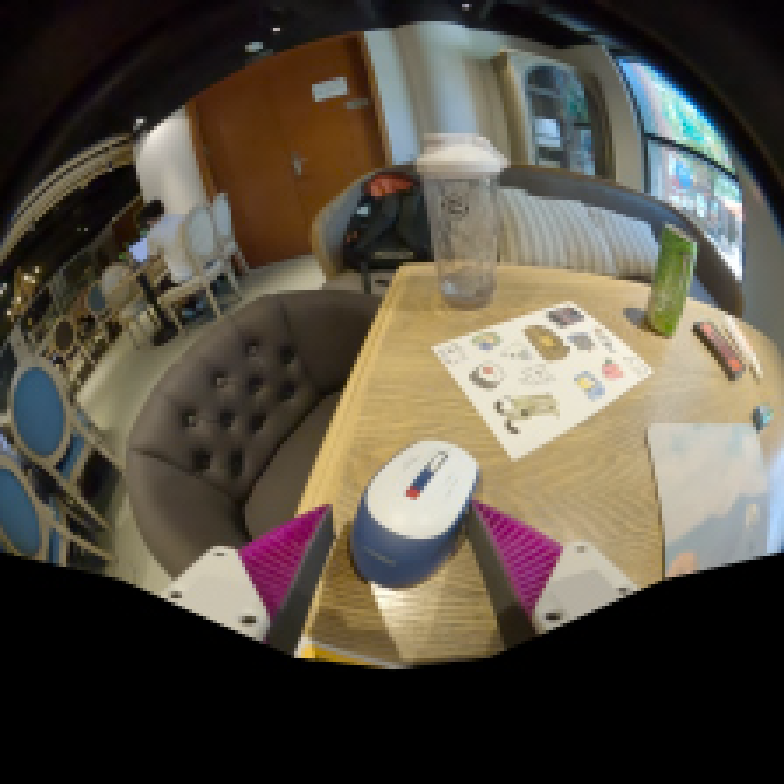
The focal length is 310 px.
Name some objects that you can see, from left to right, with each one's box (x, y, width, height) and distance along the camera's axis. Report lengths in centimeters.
brown leather armchair: [126, 290, 252, 288]; 50.6 cm
blue upholstered chair: [210, 192, 38, 81]; 216.5 cm
black backpack: [343, 172, 91, 122]; 100.4 cm
clear plastic bottle: [416, 133, 92, 175]; 23.6 cm
sticker sheet: [434, 301, 217, 161]; 27.2 cm
striped cushion: [500, 189, 116, 87]; 86.6 cm

